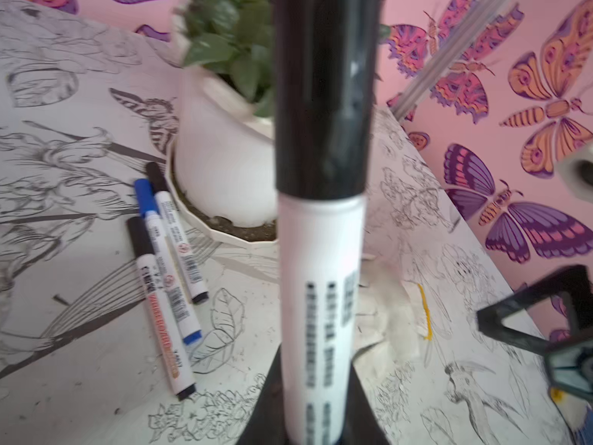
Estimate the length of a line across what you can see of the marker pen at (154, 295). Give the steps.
Physical span ≈ 13.6 cm
Edges: (130, 218), (187, 397)
Apparent span = √((187 - 130)² + (397 - 218)²) = 188 px
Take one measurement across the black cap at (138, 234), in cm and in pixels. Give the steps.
Physical span ≈ 3.3 cm
Edges: (134, 216), (144, 254)
Apparent span = √((144 - 134)² + (254 - 216)²) = 39 px
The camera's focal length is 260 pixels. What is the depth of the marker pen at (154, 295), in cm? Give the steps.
Distance = focal length × physical span / apparent span = 260 × 13.6 / 188 = 18.8 cm
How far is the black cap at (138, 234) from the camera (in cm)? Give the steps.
Distance = focal length × physical span / apparent span = 260 × 3.3 / 39 = 22.0 cm
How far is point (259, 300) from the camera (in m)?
0.245
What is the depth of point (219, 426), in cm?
18.3
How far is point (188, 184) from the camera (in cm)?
24.1
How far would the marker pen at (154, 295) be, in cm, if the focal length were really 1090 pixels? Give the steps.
Distance = focal length × physical span / apparent span = 1090 × 13.6 / 188 = 78.9 cm
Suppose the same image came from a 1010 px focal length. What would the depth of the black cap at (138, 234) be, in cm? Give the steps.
Distance = focal length × physical span / apparent span = 1010 × 3.3 / 39 = 85.5 cm
